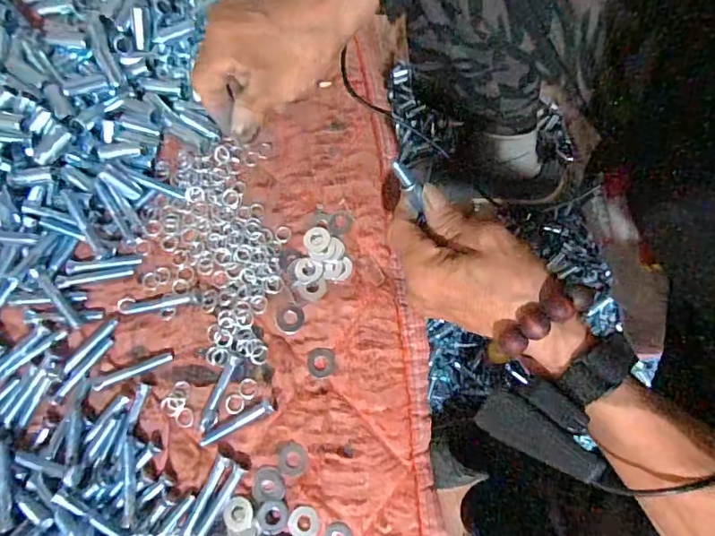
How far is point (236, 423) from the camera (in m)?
0.356
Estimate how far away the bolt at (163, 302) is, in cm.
39.0
